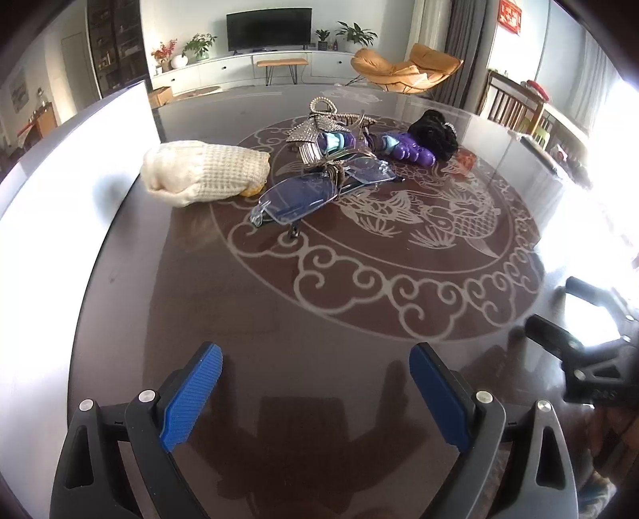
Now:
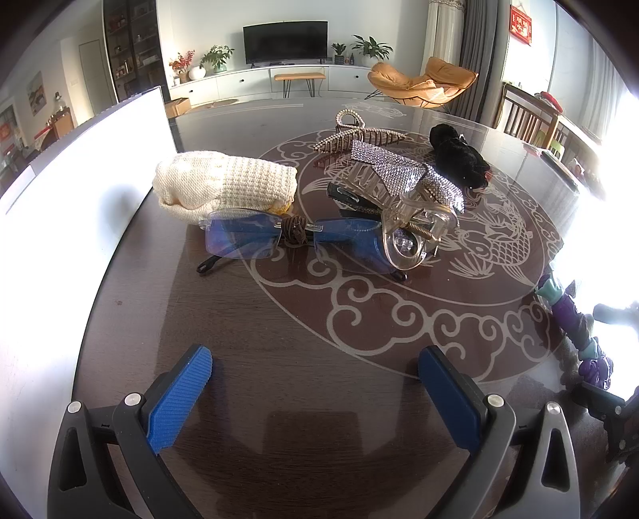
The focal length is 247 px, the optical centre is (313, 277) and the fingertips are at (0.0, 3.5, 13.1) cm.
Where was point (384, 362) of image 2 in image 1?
[345, 319]
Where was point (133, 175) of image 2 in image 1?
[121, 163]
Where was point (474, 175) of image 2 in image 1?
[442, 154]
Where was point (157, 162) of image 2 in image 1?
[144, 152]
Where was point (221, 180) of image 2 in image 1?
[201, 166]
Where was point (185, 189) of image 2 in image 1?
[170, 175]
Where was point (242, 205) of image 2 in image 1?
[220, 187]
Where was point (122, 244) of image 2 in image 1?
[113, 227]
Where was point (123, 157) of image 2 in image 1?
[112, 147]
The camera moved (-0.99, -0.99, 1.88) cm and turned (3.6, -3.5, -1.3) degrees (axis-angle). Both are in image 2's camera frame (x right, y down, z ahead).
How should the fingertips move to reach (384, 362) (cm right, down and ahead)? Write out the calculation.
Same point in image 1: (345, 319)
Lens distortion: too large to triangulate
Depth by eye ≈ 11.4 cm
Right of the camera ≈ 3.5 cm
Down from the camera ≈ 4.3 cm
Offset = (right, down, depth) - fingertips = (3.5, 4.3, 11.4) - (0.0, 3.5, 13.1) = (3.5, 0.8, -1.7) cm
If I closed now, would that point be between the fingertips? maybe
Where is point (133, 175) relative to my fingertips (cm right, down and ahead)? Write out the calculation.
Same point in image 1: (121, 163)
Lens distortion: too large to triangulate
Depth by eye ≈ 17.5 cm
Right of the camera ≈ -17.3 cm
Down from the camera ≈ -9.8 cm
Offset = (right, down, depth) - fingertips = (-17.3, -9.8, 17.5) - (0.0, 3.5, 13.1) = (-17.3, -13.3, 4.4) cm
If I closed now, would that point be between the fingertips? no
